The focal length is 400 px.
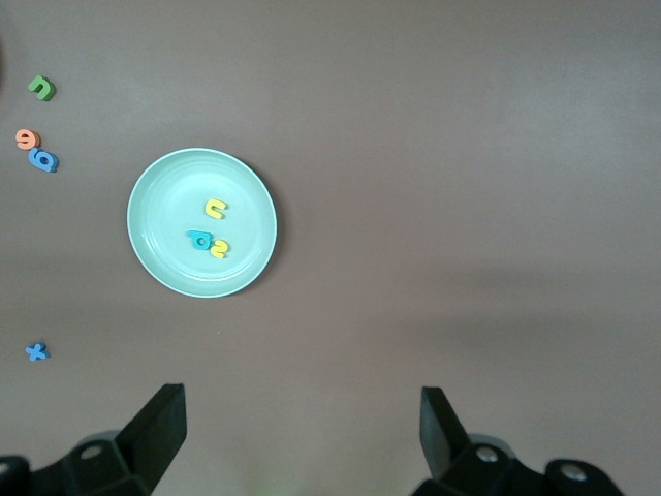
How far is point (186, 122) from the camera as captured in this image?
0.52 m

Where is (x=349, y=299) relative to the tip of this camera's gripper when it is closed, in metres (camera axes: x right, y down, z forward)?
(0.034, 0.010, 0.403)

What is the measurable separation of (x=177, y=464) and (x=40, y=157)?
49.3cm

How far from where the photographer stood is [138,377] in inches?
23.49

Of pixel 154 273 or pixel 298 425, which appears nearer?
pixel 154 273

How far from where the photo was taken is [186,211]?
54.2cm

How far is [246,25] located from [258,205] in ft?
0.74

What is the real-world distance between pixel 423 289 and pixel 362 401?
0.635 feet

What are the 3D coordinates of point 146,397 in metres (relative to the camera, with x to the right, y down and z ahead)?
(-0.284, 0.224, 0.603)

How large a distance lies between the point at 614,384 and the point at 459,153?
415 millimetres

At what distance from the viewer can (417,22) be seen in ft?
1.62

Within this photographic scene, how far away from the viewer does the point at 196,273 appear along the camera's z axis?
1.832 ft

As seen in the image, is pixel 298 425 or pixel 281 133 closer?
pixel 281 133

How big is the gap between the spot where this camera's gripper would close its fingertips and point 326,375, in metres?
0.45

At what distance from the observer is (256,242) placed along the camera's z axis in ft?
1.79

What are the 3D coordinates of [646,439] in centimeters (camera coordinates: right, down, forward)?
(47.3, 28.7, 60.0)

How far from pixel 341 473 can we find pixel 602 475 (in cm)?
60.6

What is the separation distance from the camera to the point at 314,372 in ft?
1.93

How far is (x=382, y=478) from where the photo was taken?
62.2 cm

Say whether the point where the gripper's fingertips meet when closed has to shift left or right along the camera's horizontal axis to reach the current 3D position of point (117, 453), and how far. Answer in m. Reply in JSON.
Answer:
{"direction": "left", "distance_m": 0.049}

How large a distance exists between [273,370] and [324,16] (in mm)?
486

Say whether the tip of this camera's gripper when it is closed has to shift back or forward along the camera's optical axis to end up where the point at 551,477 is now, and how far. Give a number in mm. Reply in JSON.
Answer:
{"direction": "back", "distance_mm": 68}

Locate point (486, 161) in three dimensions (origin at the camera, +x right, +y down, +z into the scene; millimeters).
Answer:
(203, -116, 527)

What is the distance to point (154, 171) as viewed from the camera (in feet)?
1.69

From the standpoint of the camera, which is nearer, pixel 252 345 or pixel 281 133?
pixel 281 133
